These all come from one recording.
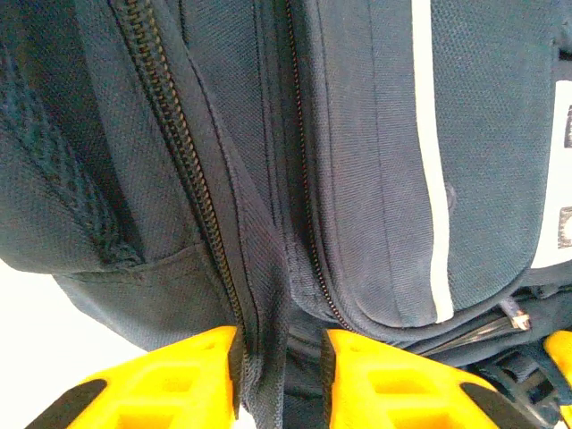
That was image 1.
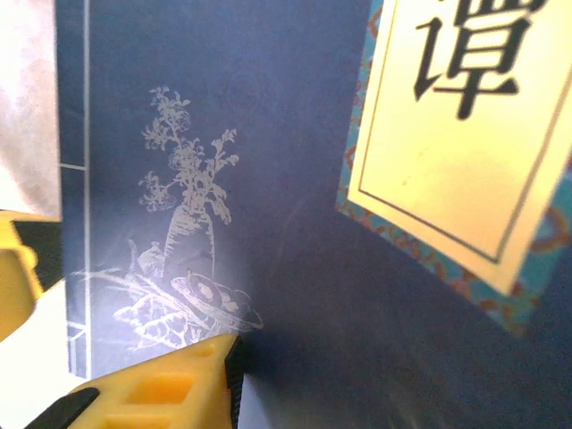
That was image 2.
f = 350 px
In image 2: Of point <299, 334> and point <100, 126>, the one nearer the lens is point <299, 334>.
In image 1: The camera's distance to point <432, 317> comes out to 5.6 inches.
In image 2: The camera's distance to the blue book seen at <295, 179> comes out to 2.9 inches.
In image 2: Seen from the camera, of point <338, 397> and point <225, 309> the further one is point <225, 309>.
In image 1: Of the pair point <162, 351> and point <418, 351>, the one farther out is point <418, 351>.
